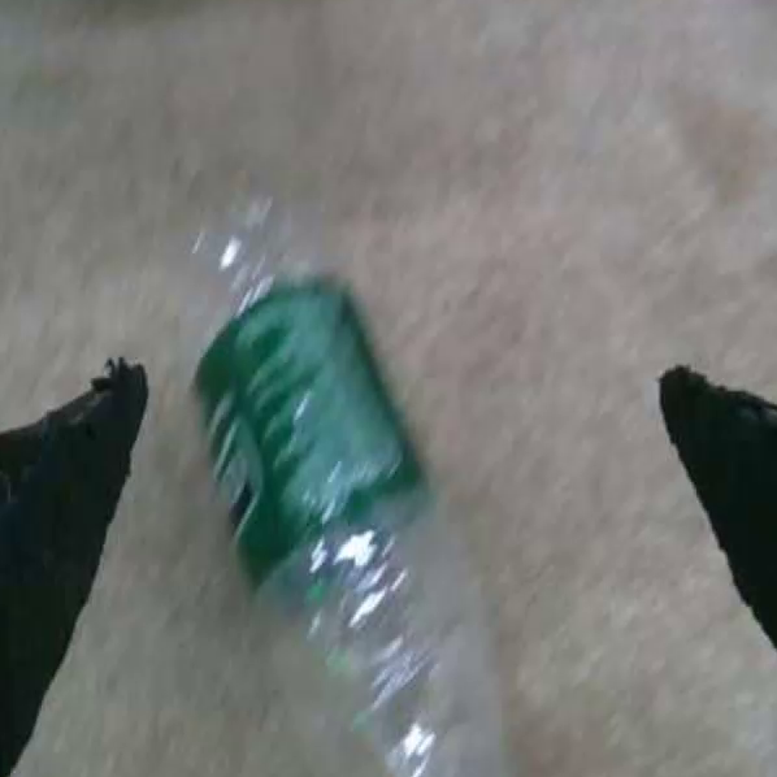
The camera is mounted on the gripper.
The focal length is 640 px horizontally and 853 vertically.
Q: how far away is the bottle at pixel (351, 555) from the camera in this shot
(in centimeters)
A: Roughly 16.0 centimeters
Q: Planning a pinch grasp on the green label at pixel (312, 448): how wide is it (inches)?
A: Roughly 1.9 inches
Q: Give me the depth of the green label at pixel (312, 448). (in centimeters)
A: Roughly 16.0 centimeters
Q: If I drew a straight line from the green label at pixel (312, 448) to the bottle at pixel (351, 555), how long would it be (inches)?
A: Roughly 0.9 inches
